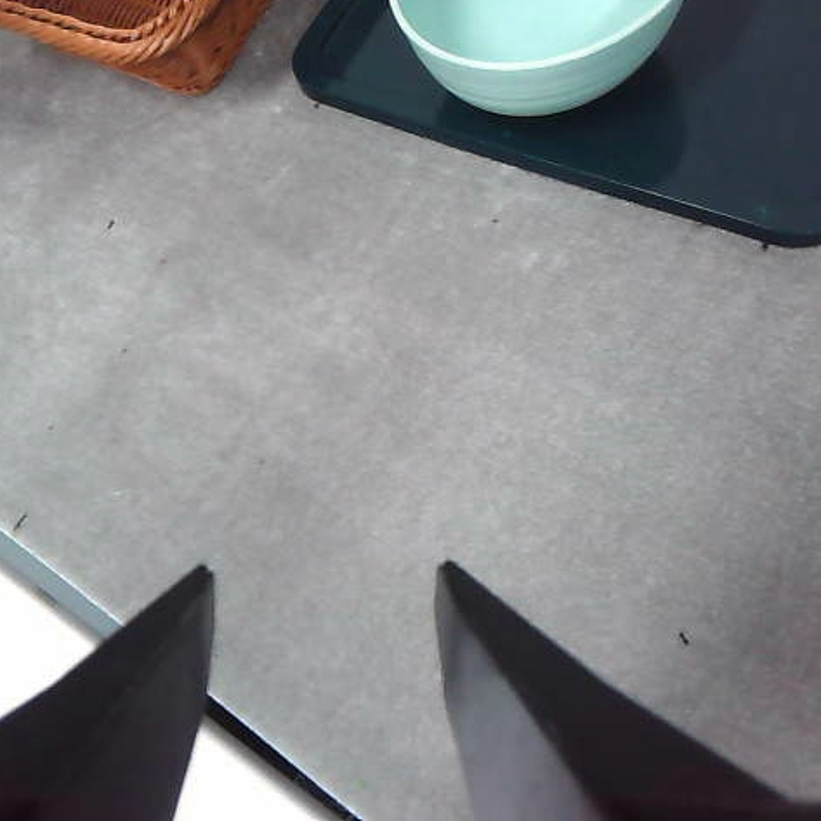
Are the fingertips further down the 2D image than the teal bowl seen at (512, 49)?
yes

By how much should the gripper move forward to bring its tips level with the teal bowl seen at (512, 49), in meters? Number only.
0.291

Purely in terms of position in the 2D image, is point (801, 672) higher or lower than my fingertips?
lower

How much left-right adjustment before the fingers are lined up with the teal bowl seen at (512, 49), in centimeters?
right: 8.8

